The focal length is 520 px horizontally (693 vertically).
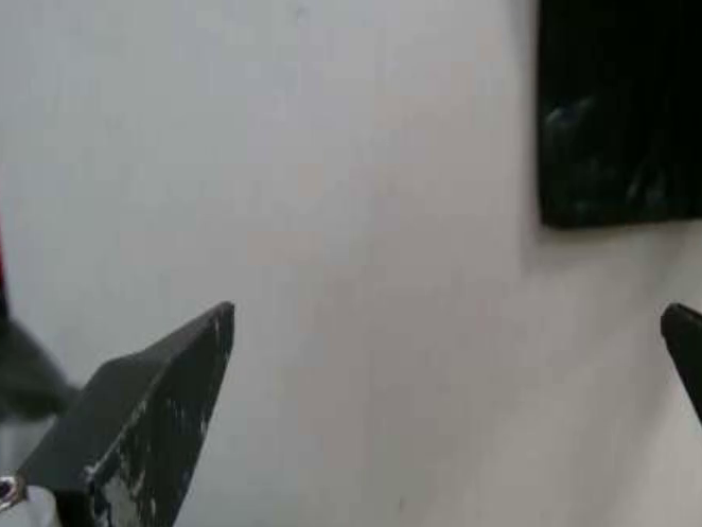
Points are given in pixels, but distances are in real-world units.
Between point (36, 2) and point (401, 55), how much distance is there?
294 mm

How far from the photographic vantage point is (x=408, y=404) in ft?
1.514

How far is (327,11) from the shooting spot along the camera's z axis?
0.413 meters

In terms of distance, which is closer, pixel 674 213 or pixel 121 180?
pixel 674 213

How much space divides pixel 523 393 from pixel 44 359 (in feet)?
1.411

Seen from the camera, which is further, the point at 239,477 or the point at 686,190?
the point at 239,477

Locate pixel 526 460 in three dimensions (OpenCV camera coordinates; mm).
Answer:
(162, 135, 455)

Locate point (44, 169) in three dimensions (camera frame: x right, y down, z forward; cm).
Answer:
(-26.0, -6.0, 47.3)

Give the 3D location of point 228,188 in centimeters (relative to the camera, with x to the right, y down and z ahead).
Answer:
(-10.0, -4.7, 45.0)

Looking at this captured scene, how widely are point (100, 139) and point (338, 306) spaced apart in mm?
225

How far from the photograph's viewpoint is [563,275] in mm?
420

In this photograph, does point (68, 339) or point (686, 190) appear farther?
point (68, 339)

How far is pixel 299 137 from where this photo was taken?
1.421 feet

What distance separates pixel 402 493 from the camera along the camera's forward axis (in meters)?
0.479

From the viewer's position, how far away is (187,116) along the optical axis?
445 millimetres

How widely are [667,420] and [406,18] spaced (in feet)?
1.120

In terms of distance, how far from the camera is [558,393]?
17.28 inches

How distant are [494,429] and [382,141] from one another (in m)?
0.216

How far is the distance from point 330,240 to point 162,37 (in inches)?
7.01

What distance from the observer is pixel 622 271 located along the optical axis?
0.412 m

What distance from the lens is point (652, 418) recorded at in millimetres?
430
